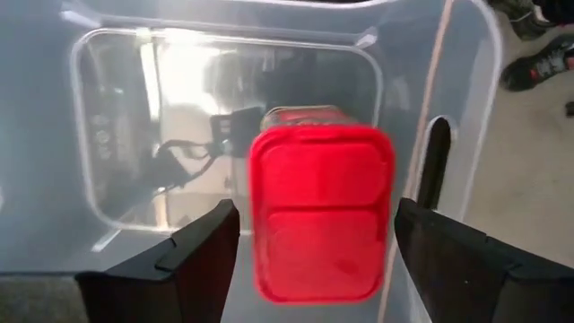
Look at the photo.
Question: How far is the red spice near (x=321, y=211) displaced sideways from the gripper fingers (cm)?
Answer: Right: 0.1 cm

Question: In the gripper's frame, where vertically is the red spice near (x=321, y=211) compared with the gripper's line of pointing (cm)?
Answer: Up: 0.6 cm

